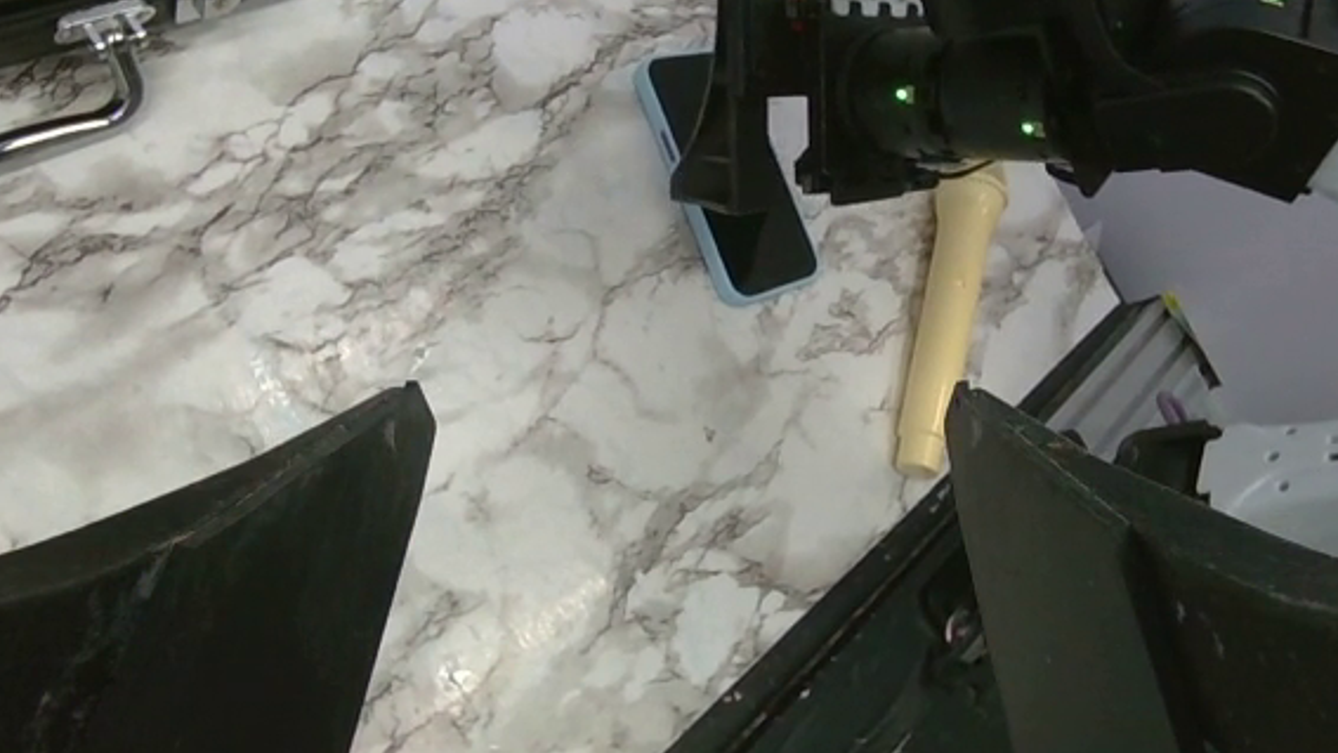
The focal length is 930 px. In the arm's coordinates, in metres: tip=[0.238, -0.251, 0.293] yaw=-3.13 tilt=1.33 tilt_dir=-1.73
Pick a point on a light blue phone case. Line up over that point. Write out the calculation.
Light blue phone case: at (725, 286)
Going straight down, the gripper lands at: (306, 570)
Offset right in the picture: about 0.189 m
Offset up in the picture: about 0.162 m
Picture right, in the arm's axes = (cos(yaw), sin(yaw)) = (cos(-3.13), sin(-3.13)) = (-1.000, -0.012)
Picture up, in the arm's axes = (-sin(yaw), cos(yaw)) = (0.012, -1.000)
Move = offset right * picture right + offset up * picture up = 0.189 * (-1.000, -0.012) + 0.162 * (0.012, -1.000) = (-0.187, -0.164) m
Goal = tip + move = (0.238, -0.251) + (-0.187, -0.164) = (0.051, -0.415) m
Length of the move = sqrt((-0.187)^2 + (-0.164)^2) = 0.249 m
Lined up to begin with (within 0.02 m)? 0.249 >= 0.02, so no
